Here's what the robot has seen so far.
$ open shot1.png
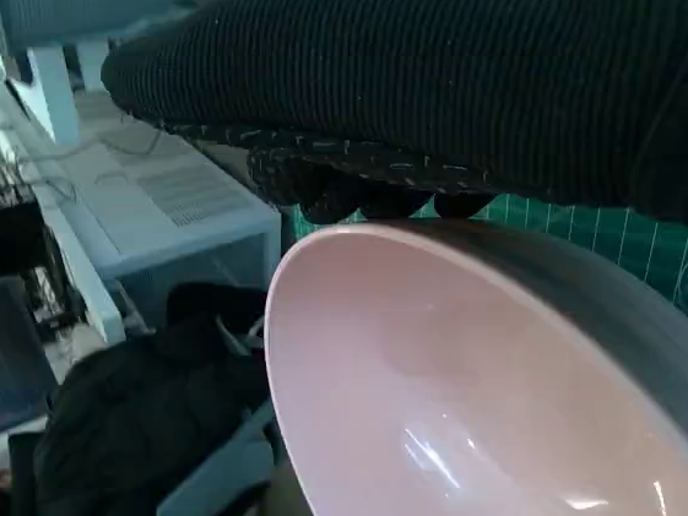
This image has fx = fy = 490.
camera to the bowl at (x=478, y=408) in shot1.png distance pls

Approximately 0.152 metres.

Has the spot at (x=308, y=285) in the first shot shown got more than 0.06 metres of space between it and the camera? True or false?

True.

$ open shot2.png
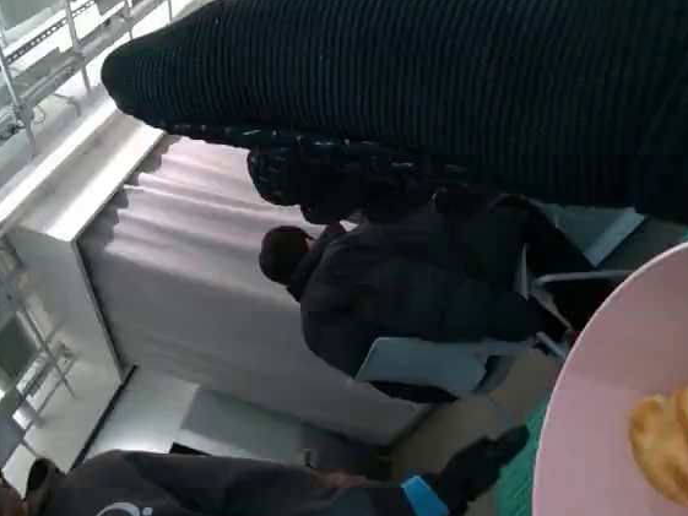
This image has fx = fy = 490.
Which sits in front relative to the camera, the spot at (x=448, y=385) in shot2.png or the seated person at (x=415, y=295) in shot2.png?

The seated person at (x=415, y=295) in shot2.png.

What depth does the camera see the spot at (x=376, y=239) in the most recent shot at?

Approximately 1.186 metres.

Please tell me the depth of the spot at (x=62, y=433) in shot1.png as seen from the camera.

Approximately 0.887 metres.

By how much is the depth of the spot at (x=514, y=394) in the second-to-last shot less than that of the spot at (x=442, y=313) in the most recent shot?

0.948 metres.

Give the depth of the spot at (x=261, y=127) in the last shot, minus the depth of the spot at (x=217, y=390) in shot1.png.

-0.890 metres.

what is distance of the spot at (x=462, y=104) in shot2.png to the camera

Approximately 0.069 metres.

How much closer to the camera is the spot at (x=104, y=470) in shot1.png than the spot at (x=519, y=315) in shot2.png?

0.228 metres.

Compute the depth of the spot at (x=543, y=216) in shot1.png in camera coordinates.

Approximately 0.333 metres.

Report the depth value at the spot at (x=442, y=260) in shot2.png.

Approximately 1.165 metres.

